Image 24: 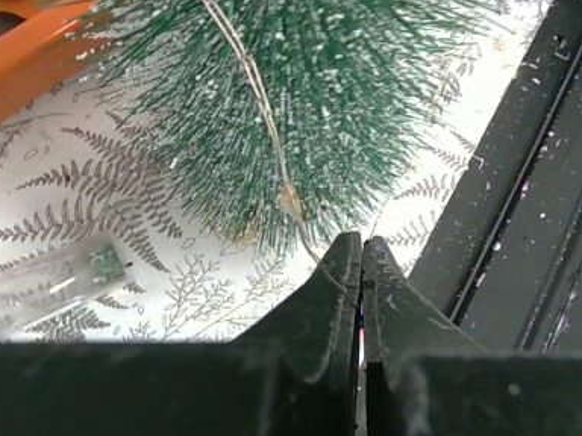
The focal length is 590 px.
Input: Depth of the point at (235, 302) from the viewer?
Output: 367 mm
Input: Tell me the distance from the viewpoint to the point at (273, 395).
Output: 39 mm
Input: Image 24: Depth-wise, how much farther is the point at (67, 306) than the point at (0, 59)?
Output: 83 mm
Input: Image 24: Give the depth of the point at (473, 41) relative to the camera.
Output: 427 mm
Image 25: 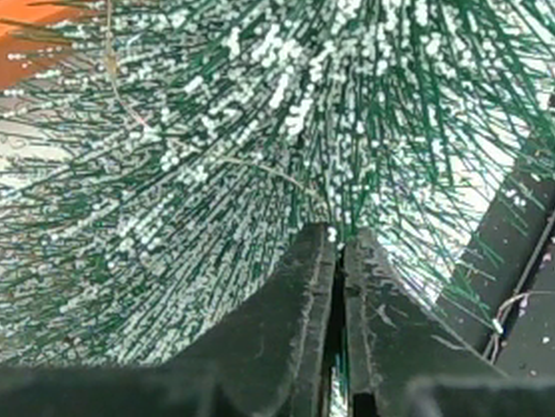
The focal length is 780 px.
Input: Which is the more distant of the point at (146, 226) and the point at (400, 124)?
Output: The point at (146, 226)
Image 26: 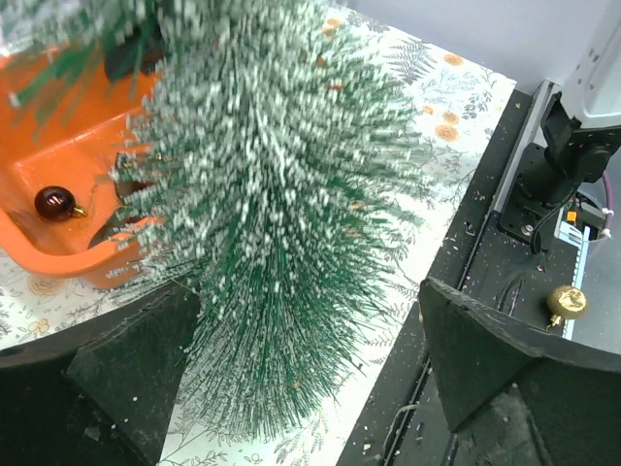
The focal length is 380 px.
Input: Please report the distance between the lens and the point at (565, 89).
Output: 421 mm
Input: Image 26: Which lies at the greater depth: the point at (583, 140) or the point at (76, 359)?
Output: The point at (583, 140)
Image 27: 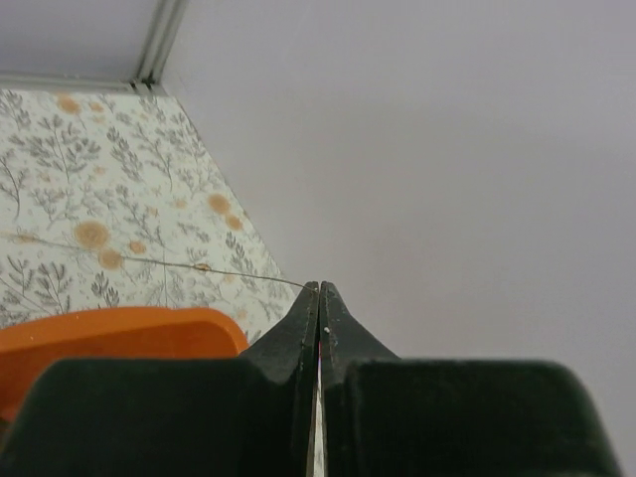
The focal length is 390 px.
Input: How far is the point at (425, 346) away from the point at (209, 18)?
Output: 587 mm
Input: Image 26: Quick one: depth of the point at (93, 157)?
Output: 465 mm
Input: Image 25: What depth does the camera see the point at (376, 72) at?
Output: 130 mm
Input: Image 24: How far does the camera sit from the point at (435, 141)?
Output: 405 mm
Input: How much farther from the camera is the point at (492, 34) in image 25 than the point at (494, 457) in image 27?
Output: 98 mm
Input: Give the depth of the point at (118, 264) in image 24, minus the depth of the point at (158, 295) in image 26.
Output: 247 mm
